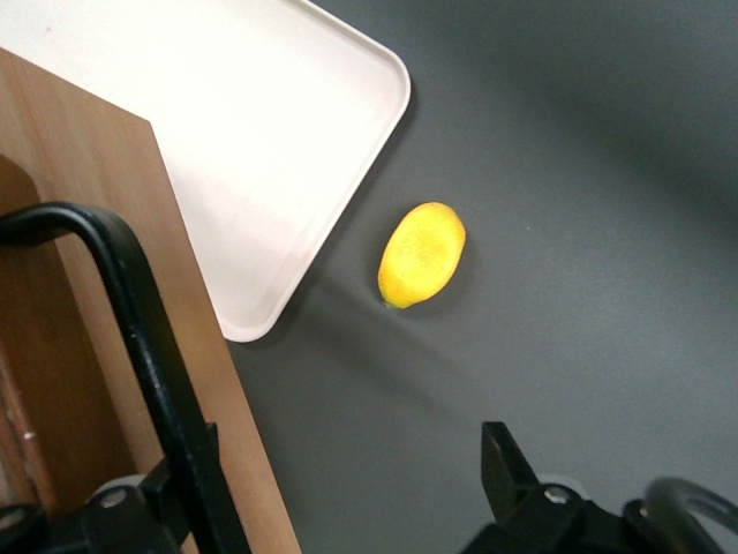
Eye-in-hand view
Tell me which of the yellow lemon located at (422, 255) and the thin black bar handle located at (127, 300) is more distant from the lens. yellow lemon
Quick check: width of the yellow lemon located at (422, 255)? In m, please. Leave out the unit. 0.052
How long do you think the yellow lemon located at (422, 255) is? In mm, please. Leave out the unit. 85
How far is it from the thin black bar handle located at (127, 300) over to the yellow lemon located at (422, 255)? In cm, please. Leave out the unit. 23.7
